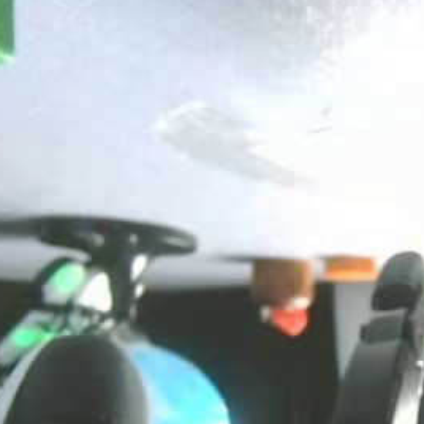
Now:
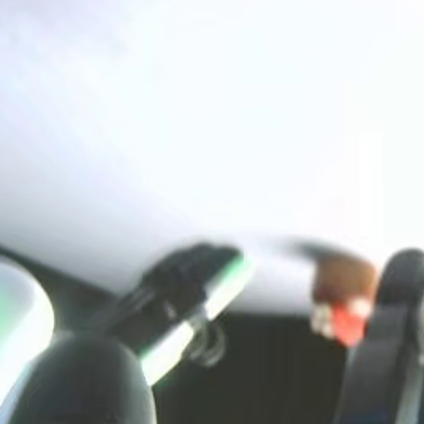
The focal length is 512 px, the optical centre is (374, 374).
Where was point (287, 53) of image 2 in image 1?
[170, 209]
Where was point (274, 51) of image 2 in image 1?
[159, 209]
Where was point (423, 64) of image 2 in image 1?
[287, 201]
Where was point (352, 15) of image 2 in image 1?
[209, 191]
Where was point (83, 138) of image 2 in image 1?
[34, 252]
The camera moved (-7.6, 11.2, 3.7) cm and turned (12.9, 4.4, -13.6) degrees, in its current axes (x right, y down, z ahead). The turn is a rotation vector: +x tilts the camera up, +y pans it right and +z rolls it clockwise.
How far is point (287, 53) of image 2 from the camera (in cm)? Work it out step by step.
Match in image 1: (170, 209)
Lens distortion: small
Without the rotation = (170, 209) rotated by (-12.9, -4.4, 13.6) degrees = (167, 279)
Shift in y = 279 - 53 = 226 px
Pixels from centre = 279 - 374 = -95 px
Depth = (focal length * move down - pixels from centre * move ahead) / shift = (512 * 11.2 - (-95) * 3.7) / 226 = (5734.4 - (-351.5)) / 226 = 6085.9 / 226 = 26.9 cm
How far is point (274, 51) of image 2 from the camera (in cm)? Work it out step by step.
Match in image 1: (159, 209)
Lens distortion: small
Without the rotation = (159, 209) rotated by (-12.9, -4.4, 13.6) degrees = (156, 277)
Shift in y = 277 - 51 = 226 px
Pixels from centre = 277 - 374 = -97 px
Depth = (focal length * move down - pixels from centre * move ahead) / shift = (512 * 11.2 - (-97) * 3.7) / 226 = (5734.4 - (-358.9)) / 226 = 6093.3 / 226 = 27.0 cm
